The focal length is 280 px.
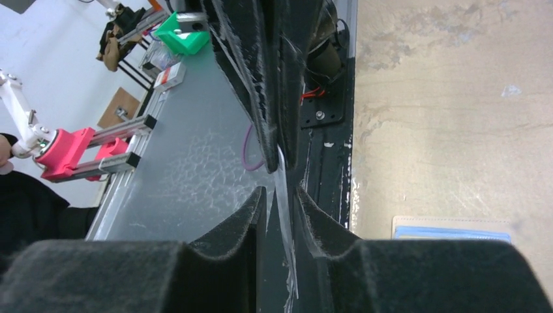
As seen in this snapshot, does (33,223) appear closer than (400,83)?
No

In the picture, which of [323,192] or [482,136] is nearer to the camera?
[482,136]

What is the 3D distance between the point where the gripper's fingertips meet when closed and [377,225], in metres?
0.206

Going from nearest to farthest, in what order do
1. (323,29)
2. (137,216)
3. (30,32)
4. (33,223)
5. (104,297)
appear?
(104,297)
(323,29)
(137,216)
(33,223)
(30,32)

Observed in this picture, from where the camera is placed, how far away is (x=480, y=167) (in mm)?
288

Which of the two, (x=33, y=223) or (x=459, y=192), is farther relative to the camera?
(x=33, y=223)

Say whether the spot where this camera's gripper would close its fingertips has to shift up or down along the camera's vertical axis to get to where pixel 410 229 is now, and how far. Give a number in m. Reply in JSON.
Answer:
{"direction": "down", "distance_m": 0.056}

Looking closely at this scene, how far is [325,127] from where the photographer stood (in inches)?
16.53

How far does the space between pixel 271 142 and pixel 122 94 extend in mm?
3477

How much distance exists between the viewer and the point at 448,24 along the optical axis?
39.6 cm

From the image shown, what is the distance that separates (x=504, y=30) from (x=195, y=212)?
0.508m

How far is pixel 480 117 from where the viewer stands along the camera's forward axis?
12.28 inches

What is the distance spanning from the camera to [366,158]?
36.4cm

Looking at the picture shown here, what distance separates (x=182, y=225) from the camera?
19.01 inches

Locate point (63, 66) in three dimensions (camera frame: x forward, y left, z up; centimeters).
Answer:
(261.9, 204.4, 89.0)

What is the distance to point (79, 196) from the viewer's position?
97.15 inches

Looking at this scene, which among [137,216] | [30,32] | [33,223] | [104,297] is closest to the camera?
[104,297]

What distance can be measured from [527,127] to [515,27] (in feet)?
0.477

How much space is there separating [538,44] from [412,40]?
0.147 metres

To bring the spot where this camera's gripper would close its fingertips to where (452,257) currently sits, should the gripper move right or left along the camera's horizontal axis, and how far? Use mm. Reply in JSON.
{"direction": "right", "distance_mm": 22}

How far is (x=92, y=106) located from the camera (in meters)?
2.809

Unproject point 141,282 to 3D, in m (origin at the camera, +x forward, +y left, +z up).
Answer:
(0.031, 0.016, -0.013)

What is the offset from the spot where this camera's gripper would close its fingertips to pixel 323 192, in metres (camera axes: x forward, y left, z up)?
(0.218, -0.056, -0.026)

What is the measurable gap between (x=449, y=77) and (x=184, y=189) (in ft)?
1.500

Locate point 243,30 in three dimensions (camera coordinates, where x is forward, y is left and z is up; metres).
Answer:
(0.108, 0.015, 0.050)

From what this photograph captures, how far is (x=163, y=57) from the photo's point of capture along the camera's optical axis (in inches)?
31.61

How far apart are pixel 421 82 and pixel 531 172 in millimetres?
167
